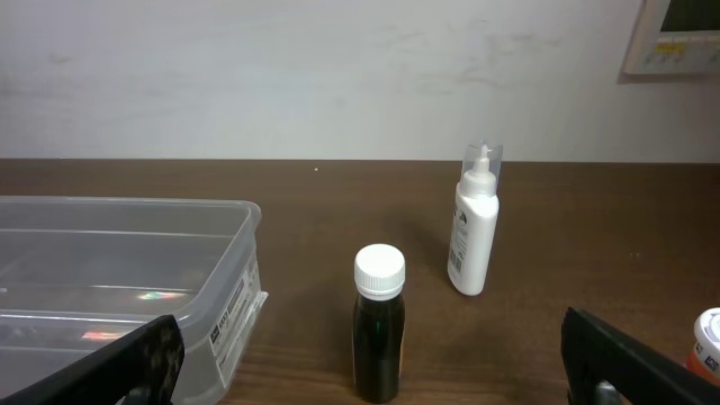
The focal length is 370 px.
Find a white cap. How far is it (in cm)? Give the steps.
Position in the image: (378, 259)
Opposite edges: (379, 244), (379, 300)
Size in the image = 300 − 244 = 56 px
Physical size ≈ 3.4 cm
Distance = focal length × physical size ÷ size in the image = 370 × 3.4 ÷ 56 = 22.5 cm
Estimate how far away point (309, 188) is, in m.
0.539
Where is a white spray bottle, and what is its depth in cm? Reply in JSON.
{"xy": [476, 197], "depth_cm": 29.8}
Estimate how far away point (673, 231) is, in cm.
42.3
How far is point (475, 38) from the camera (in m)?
0.525
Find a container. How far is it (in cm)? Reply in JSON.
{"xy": [114, 262], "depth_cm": 34.6}
